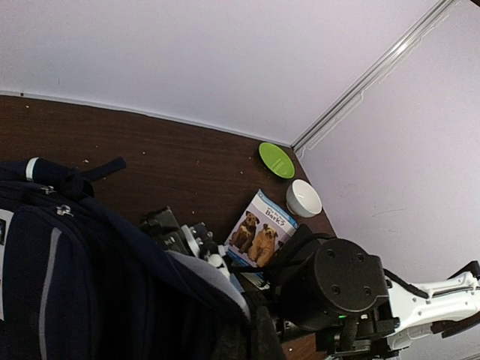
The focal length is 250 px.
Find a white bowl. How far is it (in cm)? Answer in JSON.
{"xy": [304, 199], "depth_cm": 73.8}
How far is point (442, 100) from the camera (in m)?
0.60
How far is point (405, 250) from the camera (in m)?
0.69
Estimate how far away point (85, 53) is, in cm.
42.8
